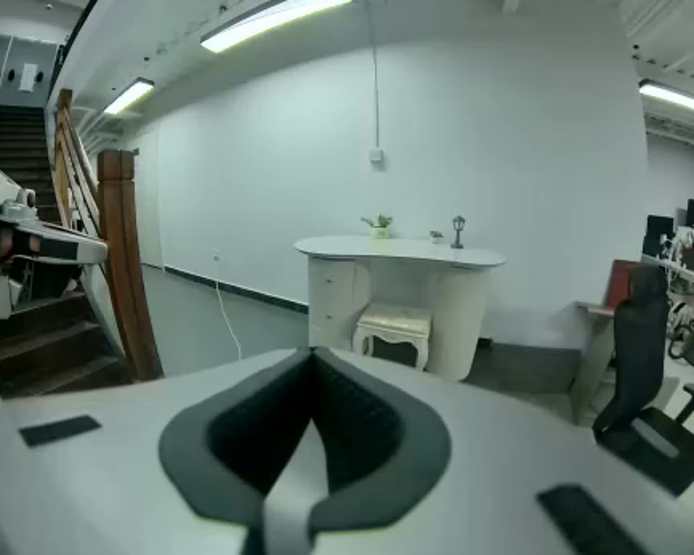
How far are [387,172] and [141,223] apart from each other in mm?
3965

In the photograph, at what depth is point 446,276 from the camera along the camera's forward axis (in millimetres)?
1351

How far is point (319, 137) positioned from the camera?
1.77 m

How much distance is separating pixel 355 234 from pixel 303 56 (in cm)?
168.2

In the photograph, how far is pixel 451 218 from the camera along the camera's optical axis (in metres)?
1.66

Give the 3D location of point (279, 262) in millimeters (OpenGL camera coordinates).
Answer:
(-643, 136, -2260)

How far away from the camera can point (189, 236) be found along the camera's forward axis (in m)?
2.67

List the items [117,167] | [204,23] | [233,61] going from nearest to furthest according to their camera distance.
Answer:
[117,167], [204,23], [233,61]

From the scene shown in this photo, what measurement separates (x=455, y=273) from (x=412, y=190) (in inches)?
28.65

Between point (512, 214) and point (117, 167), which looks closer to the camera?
point (117, 167)

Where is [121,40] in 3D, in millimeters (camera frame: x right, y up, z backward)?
(-2170, 2234, -1017)

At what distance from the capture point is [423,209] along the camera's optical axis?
1697 millimetres

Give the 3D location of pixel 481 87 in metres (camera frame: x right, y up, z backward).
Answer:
(1.002, 1.262, -1.293)

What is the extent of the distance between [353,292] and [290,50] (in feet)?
7.28

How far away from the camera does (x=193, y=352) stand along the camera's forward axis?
1589 mm

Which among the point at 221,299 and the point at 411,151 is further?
the point at 221,299

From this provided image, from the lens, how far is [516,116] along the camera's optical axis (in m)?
1.29

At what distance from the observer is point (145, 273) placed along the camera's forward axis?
298.3cm

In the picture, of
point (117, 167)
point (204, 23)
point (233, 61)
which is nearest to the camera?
point (117, 167)

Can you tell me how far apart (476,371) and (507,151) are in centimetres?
150.4

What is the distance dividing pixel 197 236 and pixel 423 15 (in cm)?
326.0

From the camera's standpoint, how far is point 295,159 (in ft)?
6.22

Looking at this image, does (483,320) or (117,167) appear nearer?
(117,167)
